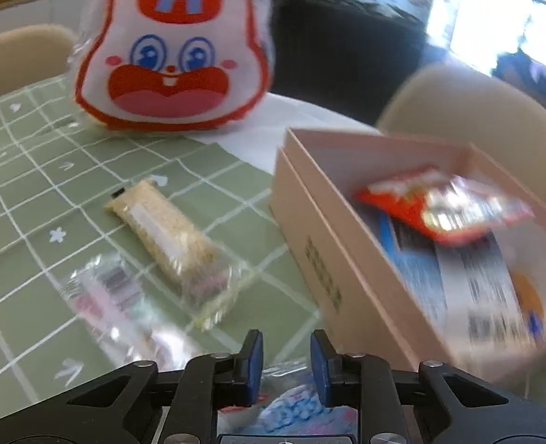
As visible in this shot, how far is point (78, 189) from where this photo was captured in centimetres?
26.4

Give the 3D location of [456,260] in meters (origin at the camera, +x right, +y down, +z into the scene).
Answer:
(0.110, 0.021, 0.190)

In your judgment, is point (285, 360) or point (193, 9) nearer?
point (285, 360)

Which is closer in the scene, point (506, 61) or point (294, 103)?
point (294, 103)

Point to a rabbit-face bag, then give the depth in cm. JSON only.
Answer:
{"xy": [176, 40], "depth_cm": 29.4}

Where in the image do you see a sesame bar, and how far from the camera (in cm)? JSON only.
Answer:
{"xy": [171, 237], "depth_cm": 20.4}

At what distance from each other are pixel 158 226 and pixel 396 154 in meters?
0.195

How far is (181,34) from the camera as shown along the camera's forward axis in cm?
29.3

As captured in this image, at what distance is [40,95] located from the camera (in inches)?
14.96

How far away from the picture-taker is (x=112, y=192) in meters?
0.265

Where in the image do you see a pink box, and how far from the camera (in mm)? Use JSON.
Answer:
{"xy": [330, 246], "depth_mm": 178}

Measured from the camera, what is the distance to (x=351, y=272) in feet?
0.525

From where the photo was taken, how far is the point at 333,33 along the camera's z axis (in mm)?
1833

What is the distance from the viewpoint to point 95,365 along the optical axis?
15.1cm

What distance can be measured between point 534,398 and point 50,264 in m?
0.329

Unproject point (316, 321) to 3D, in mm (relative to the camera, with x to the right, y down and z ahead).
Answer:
(25, 56, 193)

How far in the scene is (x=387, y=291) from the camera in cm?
13.8

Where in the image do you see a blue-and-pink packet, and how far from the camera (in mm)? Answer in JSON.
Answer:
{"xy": [298, 408], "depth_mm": 122}

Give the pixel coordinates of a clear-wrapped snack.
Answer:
(110, 298)

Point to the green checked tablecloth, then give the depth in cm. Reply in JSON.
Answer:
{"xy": [3, 237], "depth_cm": 20.9}

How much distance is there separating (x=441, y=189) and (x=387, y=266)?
4.71 inches

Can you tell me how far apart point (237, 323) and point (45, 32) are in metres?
0.759

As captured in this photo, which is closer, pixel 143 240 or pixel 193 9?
pixel 143 240
